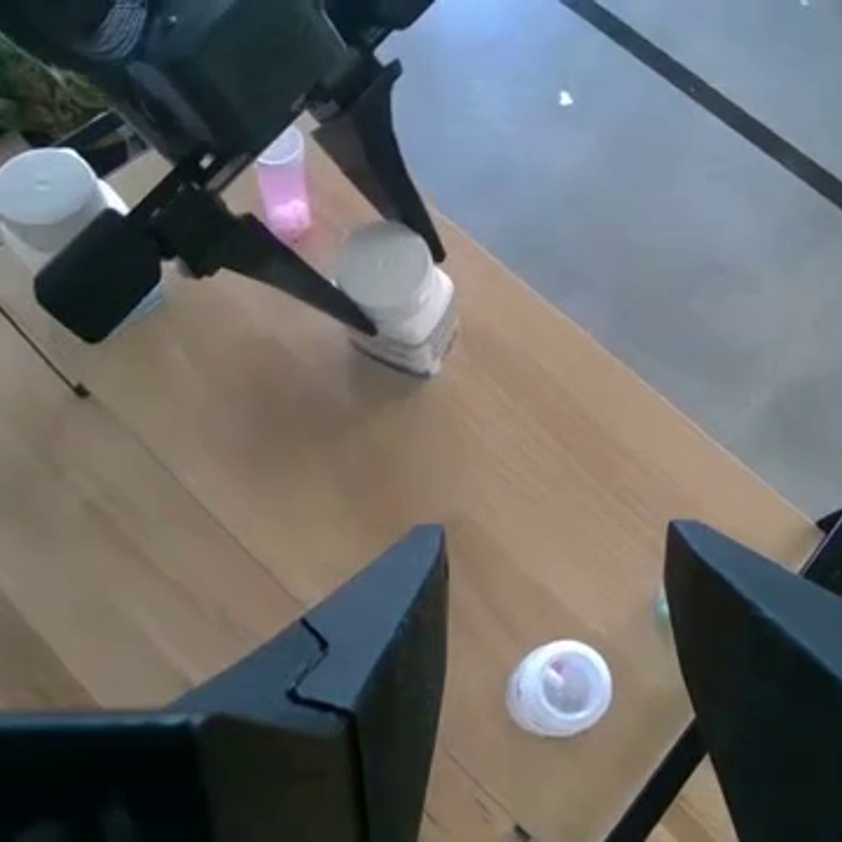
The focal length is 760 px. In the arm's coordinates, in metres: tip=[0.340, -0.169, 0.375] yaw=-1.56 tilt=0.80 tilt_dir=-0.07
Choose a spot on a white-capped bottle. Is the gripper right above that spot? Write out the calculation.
White-capped bottle: at (557, 686)
Going straight down, the gripper lands at: (476, 703)
Offset right in the picture ≈ 0.025 m
Offset up in the picture ≈ 0.000 m
Picture right, in the arm's axes = (cos(yaw), sin(yaw)) = (cos(-1.56), sin(-1.56)) = (0.011, -1.000)
Picture up, in the arm's axes = (-sin(yaw), cos(yaw)) = (1.000, 0.011)
Move = offset right × picture right + offset up × picture up = 0.025 × (0.011, -1.000) + 0.000 × (1.000, 0.011) = (0.000, -0.025) m
New position = tip + move = (0.340, -0.169) + (0.000, -0.025) = (0.340, -0.194) m
Distance to move = √(0.000² + (-0.025)²) = 0.025 m
Lined up (within 0.02 m)? 0.025 ≥ 0.02, so no
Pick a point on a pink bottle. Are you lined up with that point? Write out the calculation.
Pink bottle: at (284, 183)
Going straight down, the gripper lands at: (476, 703)
Offset right in the picture ≈ -0.099 m
Offset up in the picture ≈ 0.229 m
Picture right, in the arm's axes = (cos(yaw), sin(yaw)) = (cos(-1.56), sin(-1.56)) = (0.011, -1.000)
Picture up, in the arm's axes = (-sin(yaw), cos(yaw)) = (1.000, 0.011)
Move = offset right × picture right + offset up × picture up = -0.099 × (0.011, -1.000) + 0.229 × (1.000, 0.011) = (0.228, 0.102) m
New position = tip + move = (0.340, -0.169) + (0.228, 0.102) = (0.568, -0.067) m
Distance to move = √(0.228² + 0.102²) = 0.250 m
Lined up (within 0.02 m)? 0.250 ≥ 0.02, so no
